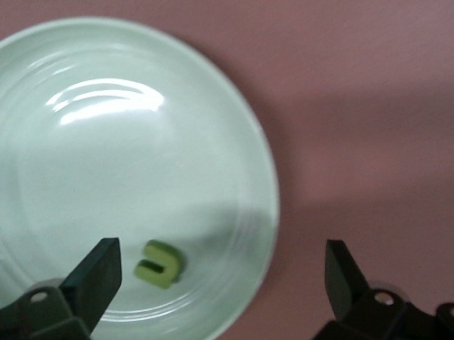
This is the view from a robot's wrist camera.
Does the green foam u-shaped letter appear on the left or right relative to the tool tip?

left

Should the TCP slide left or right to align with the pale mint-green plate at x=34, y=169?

left

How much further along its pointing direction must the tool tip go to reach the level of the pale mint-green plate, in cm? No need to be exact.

5 cm

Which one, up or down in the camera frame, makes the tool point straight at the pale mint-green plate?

up

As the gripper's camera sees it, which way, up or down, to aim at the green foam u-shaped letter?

down

